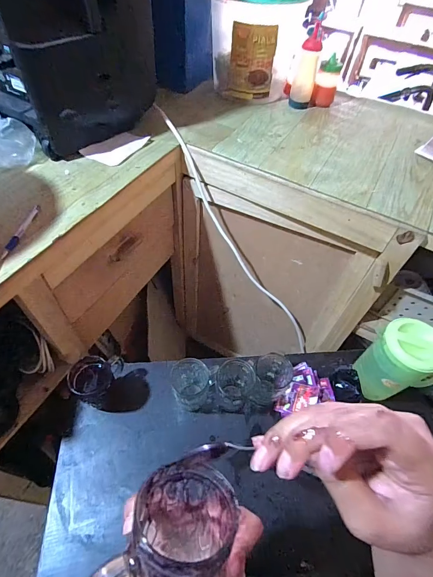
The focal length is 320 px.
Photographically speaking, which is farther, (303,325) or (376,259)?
(303,325)

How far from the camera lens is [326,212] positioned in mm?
705

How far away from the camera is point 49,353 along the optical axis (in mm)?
694

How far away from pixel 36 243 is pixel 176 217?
44.4 centimetres

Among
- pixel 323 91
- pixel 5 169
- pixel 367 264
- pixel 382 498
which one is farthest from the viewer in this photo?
pixel 323 91

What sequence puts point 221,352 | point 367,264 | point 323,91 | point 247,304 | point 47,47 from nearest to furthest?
point 47,47, point 367,264, point 323,91, point 247,304, point 221,352

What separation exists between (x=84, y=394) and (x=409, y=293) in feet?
2.521

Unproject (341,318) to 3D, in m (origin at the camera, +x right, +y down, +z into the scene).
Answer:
(0.361, 0.086, 0.917)

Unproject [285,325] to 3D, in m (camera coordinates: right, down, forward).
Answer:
(0.234, 0.127, 1.072)

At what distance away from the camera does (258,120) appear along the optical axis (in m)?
0.860

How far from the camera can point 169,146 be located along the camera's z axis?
749 mm

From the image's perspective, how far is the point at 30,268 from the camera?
54.0cm

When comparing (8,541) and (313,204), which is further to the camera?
(8,541)

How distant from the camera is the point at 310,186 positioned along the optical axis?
697mm

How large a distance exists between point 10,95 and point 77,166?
0.177 meters

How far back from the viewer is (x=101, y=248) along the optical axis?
689mm

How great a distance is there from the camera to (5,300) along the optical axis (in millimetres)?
520

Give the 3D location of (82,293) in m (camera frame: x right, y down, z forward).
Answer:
(-0.293, 0.010, 0.694)

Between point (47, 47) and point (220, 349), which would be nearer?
point (47, 47)

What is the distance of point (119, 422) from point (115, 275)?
0.337 metres

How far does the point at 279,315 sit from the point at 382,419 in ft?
2.967

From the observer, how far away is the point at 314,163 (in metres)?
0.753
